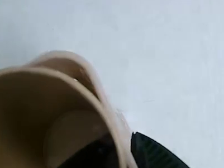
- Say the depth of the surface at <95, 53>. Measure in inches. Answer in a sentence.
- That's 11 inches.
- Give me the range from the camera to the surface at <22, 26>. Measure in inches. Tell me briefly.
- About 11 inches from the camera.
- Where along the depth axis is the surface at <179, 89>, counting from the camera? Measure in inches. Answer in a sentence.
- It's roughly 10 inches from the lens.
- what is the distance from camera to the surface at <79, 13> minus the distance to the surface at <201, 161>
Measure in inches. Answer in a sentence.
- It's 2 inches farther away.
